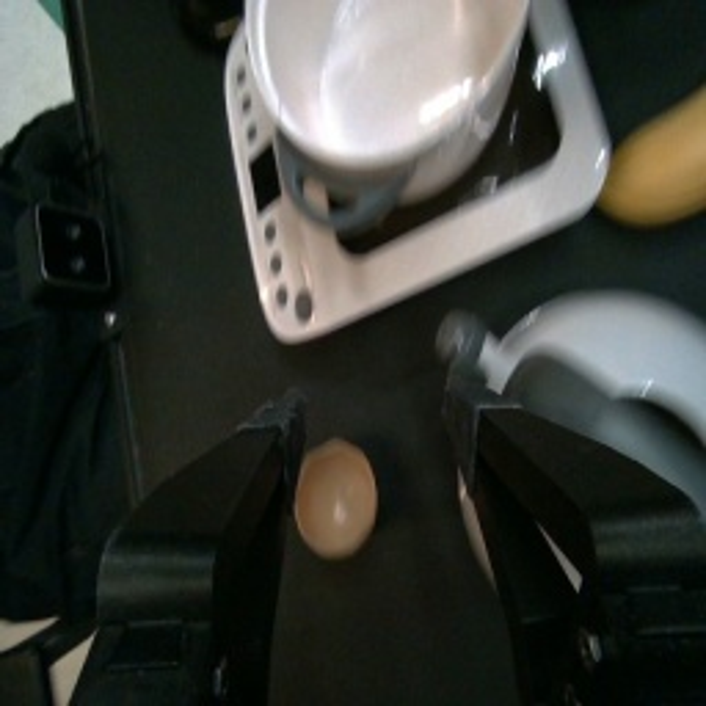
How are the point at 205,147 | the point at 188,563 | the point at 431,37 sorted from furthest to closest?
the point at 205,147
the point at 431,37
the point at 188,563

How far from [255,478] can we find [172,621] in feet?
0.085

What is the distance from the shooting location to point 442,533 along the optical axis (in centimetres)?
23.7

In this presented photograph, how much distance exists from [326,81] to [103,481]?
1.472ft

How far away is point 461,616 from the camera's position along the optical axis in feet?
0.754

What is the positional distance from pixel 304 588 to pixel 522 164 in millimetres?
216

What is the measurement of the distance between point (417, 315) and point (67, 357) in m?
0.468

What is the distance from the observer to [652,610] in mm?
69

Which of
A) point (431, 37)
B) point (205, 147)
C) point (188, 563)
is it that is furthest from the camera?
point (205, 147)

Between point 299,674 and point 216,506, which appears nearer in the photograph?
point 216,506

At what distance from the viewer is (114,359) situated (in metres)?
0.317

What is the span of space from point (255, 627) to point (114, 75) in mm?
377

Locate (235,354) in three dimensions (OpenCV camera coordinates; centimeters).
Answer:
(-7.8, 0.0, 29.0)

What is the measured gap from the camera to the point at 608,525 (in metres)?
0.072

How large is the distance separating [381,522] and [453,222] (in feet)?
0.430

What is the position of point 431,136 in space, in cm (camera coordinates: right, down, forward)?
(3.1, -6.3, 16.7)

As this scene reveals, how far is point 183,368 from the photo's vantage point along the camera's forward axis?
0.992 ft

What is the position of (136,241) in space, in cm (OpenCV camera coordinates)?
(-16.4, -6.4, 32.7)

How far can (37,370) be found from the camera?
51.3cm

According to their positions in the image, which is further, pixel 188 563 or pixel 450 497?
pixel 450 497

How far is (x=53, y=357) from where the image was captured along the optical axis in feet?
1.694

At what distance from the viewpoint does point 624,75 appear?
23.1 centimetres

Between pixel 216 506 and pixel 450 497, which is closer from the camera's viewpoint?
pixel 216 506
